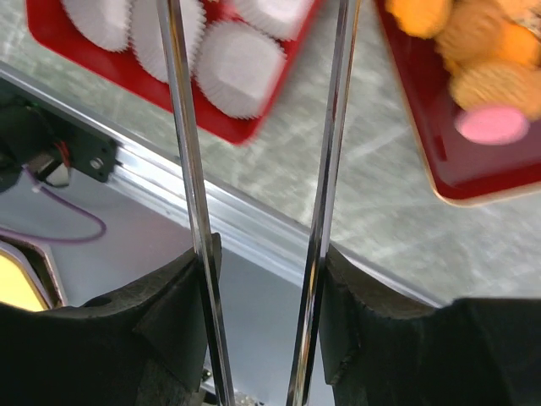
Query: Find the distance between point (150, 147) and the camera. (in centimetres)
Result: Its depth is about 38.1 cm.
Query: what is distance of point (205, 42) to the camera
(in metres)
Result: I'd estimate 0.272 m.
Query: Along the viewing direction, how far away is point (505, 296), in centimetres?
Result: Close to 38.4 cm.
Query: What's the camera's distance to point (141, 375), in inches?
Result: That's 2.6 in.
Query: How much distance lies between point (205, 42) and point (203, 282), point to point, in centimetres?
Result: ~22.8 cm
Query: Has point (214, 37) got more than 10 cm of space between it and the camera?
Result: Yes.
